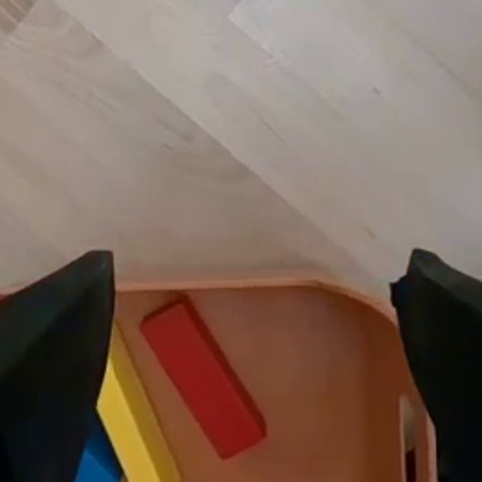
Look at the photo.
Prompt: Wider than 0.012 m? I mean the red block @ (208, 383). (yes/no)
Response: Yes.

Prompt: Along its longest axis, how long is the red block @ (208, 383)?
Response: 0.078 m.

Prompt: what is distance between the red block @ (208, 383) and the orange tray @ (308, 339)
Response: 0.053 m.

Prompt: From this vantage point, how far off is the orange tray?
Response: 0.286 m.

